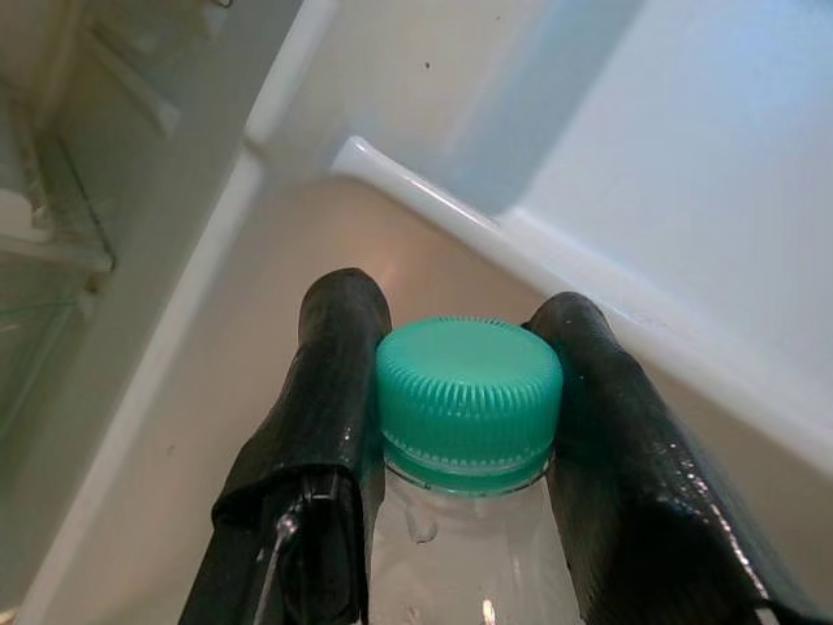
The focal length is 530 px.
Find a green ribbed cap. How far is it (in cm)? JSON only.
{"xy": [470, 387], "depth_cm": 6.9}
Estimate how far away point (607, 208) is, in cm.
15.0
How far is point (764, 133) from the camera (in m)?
0.143
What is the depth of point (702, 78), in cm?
15.0
